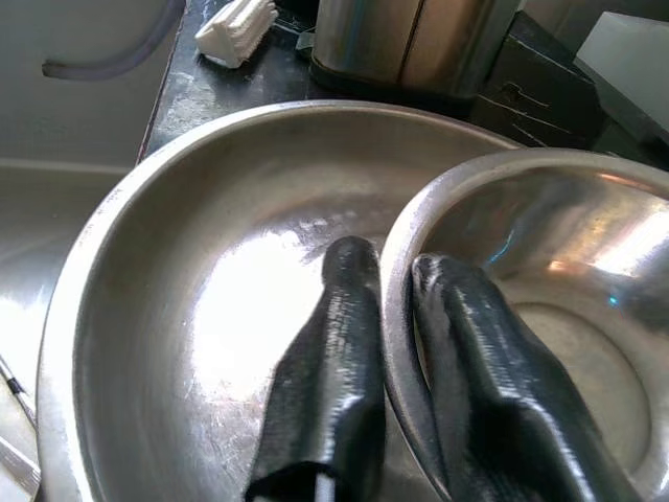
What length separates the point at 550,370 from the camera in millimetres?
60

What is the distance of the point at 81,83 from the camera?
16.69 inches

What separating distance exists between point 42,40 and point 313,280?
420 mm

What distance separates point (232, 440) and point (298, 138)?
110 mm

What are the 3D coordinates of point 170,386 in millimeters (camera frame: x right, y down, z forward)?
(-42, 36, 106)

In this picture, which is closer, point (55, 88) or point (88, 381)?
point (88, 381)

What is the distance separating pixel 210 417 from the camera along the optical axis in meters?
0.10

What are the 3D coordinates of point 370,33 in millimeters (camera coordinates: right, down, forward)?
(20, -119, 235)

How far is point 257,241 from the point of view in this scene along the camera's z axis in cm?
14.9

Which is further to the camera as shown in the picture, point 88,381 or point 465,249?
point 465,249

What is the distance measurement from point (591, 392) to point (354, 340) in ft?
0.34

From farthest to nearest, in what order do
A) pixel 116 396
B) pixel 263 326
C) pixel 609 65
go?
1. pixel 609 65
2. pixel 263 326
3. pixel 116 396

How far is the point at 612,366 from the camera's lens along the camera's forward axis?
134 mm

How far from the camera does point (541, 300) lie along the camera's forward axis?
0.467ft

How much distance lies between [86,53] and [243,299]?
1.319 feet

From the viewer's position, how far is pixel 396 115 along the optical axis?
0.577 ft

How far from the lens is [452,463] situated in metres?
0.07
